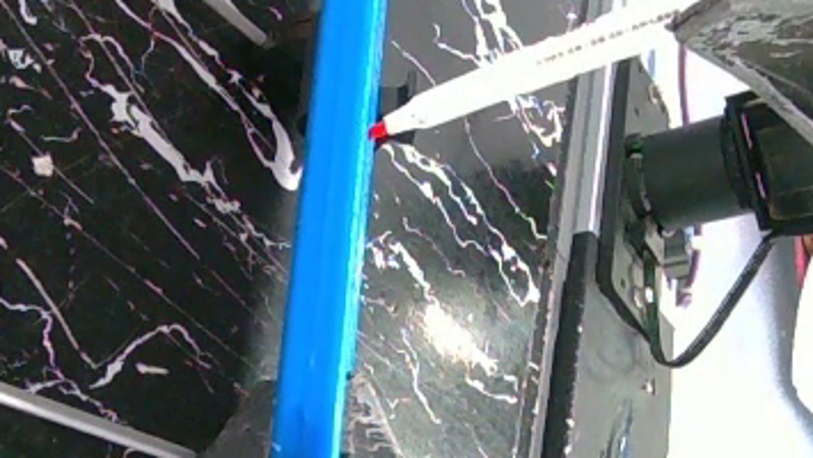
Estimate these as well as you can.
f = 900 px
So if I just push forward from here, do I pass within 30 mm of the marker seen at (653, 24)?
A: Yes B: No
B
